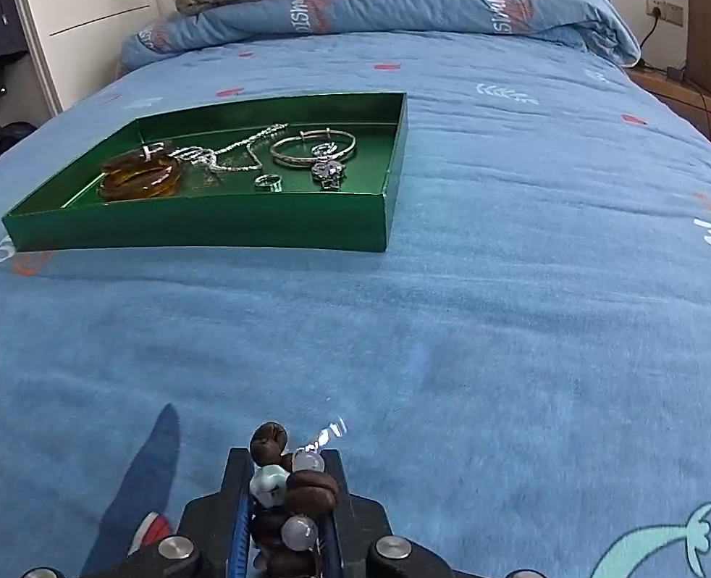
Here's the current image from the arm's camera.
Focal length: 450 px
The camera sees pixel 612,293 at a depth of 21 centimeters.
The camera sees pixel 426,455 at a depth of 15 centimeters.
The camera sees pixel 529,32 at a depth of 100 centimeters.
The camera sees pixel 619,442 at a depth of 14 centimeters.
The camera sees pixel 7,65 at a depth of 111 centimeters.
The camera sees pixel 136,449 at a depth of 15 centimeters.
